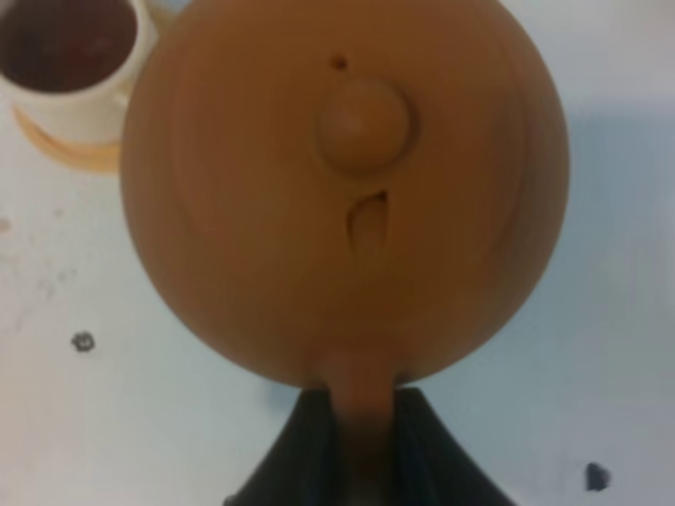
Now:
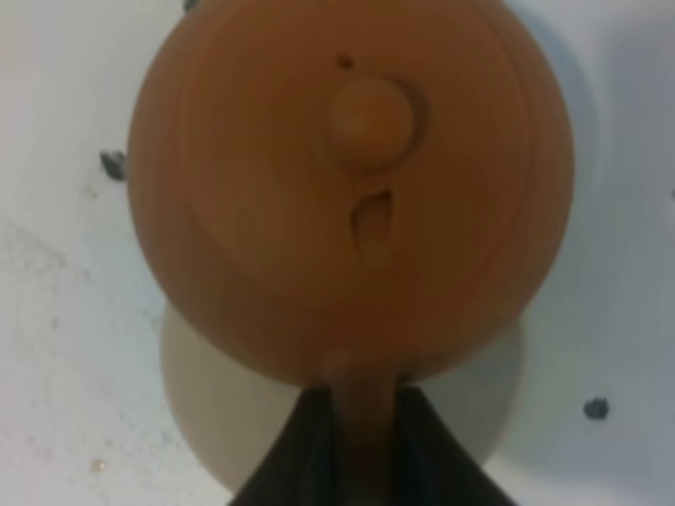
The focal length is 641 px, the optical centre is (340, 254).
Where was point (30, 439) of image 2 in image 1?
out of view
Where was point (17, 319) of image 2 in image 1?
out of view
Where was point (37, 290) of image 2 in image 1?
out of view
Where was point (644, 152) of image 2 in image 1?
out of view
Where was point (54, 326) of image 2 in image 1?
out of view
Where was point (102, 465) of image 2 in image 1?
out of view
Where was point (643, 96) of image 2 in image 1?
out of view
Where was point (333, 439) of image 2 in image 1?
on the gripper
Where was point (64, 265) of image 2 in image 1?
out of view
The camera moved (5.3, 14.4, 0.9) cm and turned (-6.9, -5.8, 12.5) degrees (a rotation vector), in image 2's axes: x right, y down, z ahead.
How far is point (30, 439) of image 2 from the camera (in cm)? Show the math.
Same point in image 1: out of view, so can't triangulate
Estimated depth ~ 20.8 cm
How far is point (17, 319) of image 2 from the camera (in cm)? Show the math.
Same point in image 1: out of view, so can't triangulate
Estimated depth ~ 21.1 cm
